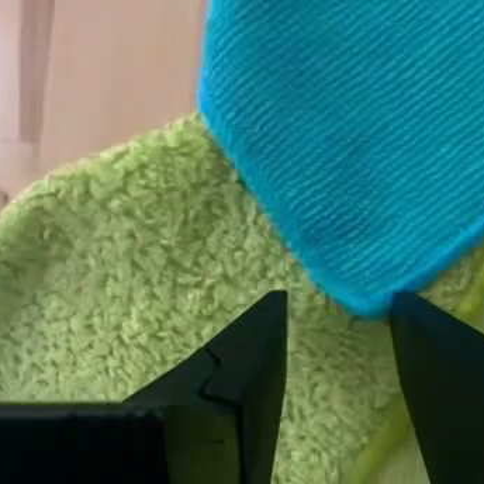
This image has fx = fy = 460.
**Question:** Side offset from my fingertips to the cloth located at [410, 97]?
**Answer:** 1.5 centimetres to the right

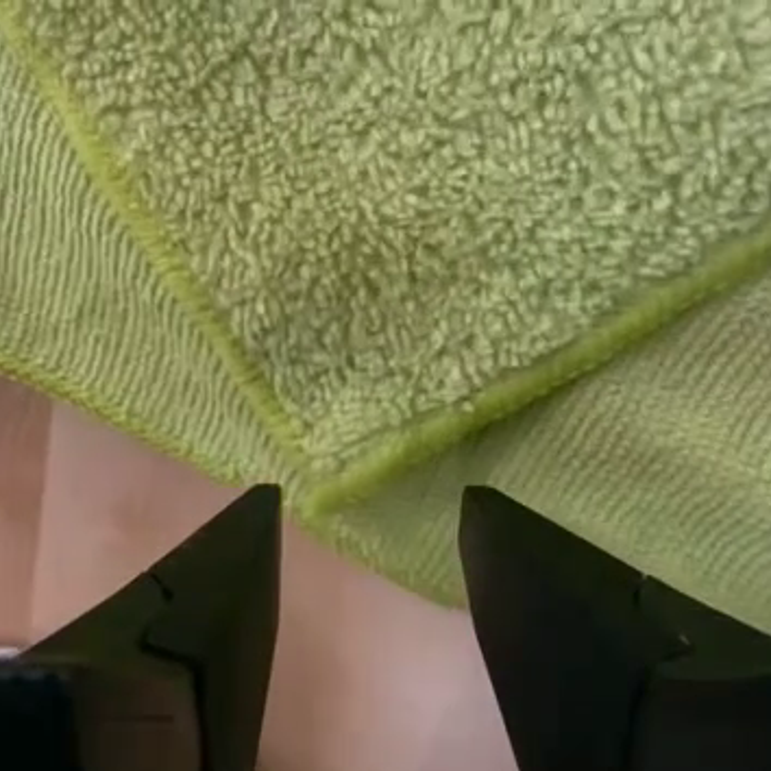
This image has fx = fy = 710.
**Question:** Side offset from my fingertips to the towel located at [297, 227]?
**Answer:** 1.3 centimetres to the left

